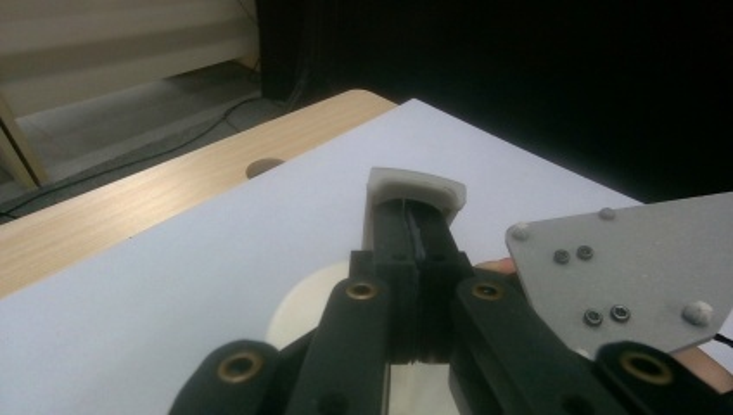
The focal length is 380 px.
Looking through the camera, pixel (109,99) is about 1.67 m away.
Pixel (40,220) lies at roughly 0.33 m from the camera.
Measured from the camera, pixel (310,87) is 1.43 m away.
